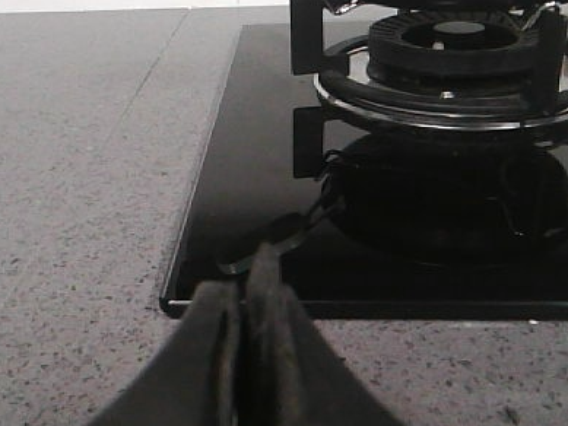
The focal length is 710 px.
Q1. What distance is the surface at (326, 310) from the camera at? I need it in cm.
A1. It's about 25.5 centimetres away.

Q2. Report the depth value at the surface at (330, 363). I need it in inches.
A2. 3.7 inches, roughly.

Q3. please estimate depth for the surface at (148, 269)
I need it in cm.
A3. Around 28.1 centimetres.

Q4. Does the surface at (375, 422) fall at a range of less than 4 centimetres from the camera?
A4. No

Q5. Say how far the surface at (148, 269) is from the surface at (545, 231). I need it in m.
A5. Approximately 0.159 metres.

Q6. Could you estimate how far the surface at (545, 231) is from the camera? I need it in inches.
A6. 11.6 inches, roughly.

